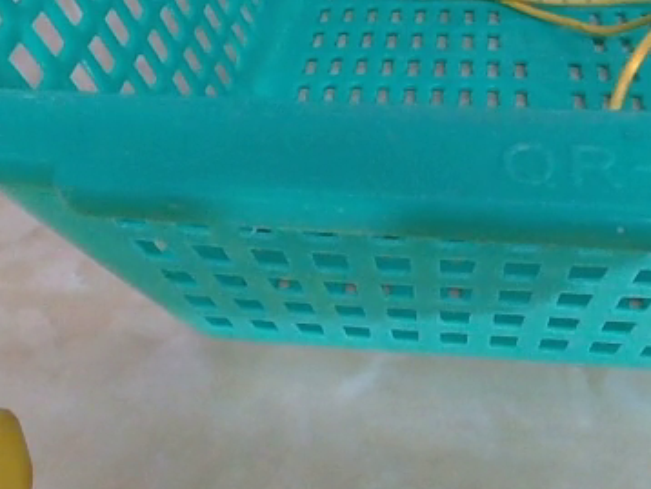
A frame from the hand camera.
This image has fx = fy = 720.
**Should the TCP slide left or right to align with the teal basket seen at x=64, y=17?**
left

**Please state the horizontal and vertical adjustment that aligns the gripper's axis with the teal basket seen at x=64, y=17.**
left: 6.9 cm and up: 3.8 cm

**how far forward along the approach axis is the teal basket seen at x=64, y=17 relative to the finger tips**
about 8.6 cm

